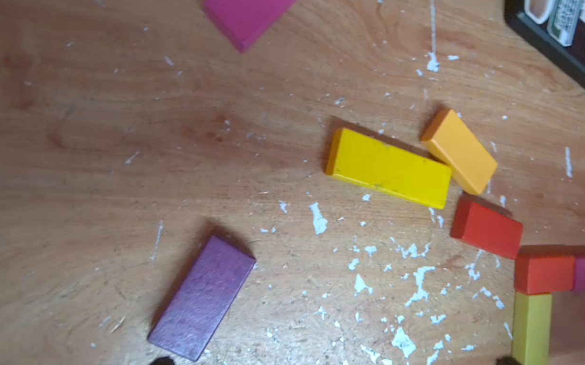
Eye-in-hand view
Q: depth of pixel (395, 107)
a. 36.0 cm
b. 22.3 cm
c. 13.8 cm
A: b.
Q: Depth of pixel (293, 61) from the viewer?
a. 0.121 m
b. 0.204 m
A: b.
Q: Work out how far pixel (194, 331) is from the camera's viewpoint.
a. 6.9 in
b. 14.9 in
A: a.
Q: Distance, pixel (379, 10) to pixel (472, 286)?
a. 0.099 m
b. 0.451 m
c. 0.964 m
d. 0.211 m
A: d.
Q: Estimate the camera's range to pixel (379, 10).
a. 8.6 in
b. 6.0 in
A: a.
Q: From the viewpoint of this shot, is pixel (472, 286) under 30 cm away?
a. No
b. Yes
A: b.
